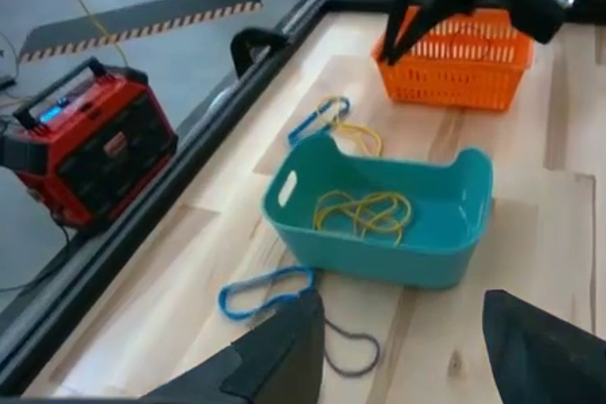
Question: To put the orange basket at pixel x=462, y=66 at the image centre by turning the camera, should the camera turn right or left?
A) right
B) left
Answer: A

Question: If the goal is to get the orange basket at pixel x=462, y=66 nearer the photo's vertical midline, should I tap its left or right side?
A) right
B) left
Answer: A

